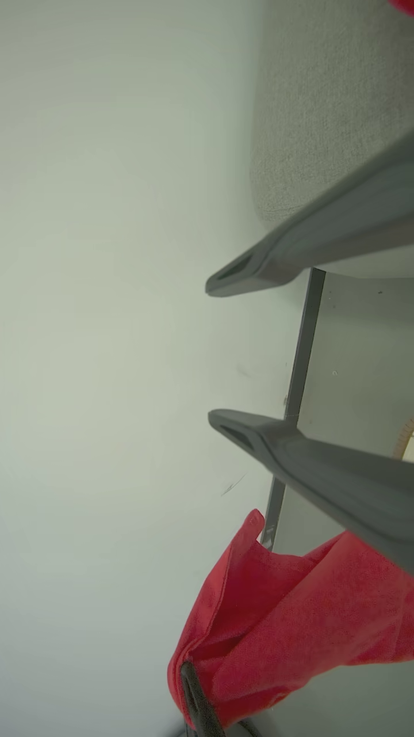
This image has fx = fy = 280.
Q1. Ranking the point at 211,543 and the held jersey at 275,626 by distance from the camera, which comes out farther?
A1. the point at 211,543

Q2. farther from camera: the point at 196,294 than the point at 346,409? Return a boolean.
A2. false

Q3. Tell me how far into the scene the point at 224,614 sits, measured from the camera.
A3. approx. 9.2 inches

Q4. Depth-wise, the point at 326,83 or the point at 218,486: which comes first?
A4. the point at 326,83

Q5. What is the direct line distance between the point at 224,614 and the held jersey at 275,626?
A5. approx. 1.7 inches

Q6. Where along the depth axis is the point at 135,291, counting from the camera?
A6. approx. 15.8 inches

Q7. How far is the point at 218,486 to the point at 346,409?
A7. approx. 11.9 inches

